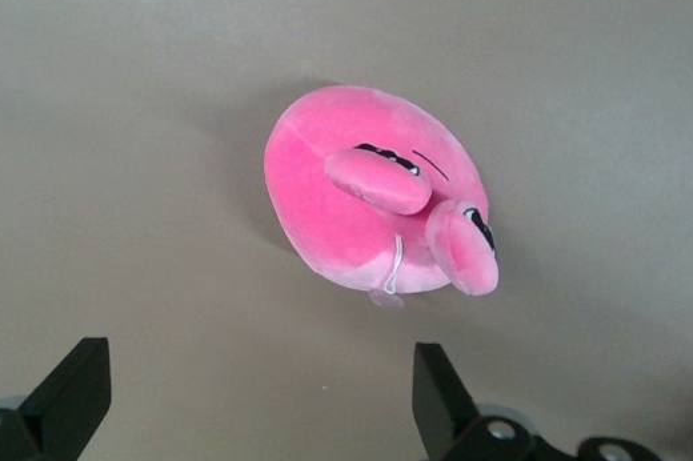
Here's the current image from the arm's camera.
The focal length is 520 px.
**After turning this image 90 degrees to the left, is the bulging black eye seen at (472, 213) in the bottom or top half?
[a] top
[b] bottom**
[a] top

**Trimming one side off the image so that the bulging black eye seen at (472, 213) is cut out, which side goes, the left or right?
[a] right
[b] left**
[a] right

